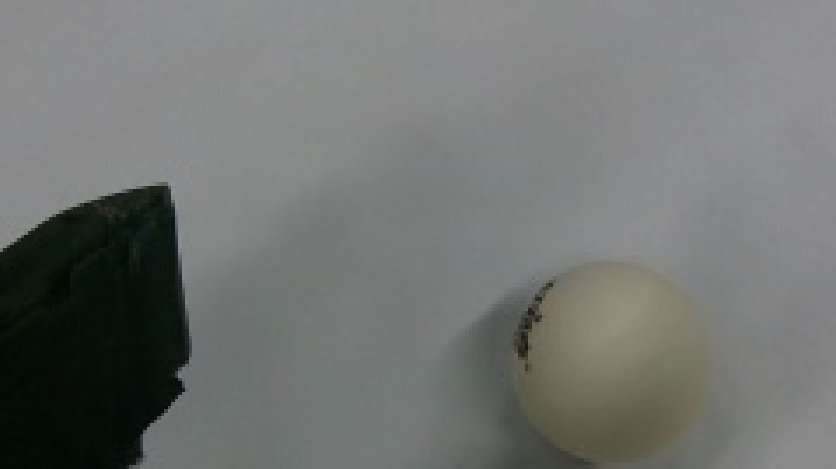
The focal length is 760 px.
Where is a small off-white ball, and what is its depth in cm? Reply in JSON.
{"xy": [610, 358], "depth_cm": 13.8}
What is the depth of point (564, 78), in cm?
20.7
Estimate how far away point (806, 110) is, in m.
0.203
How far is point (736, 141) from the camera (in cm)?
19.9
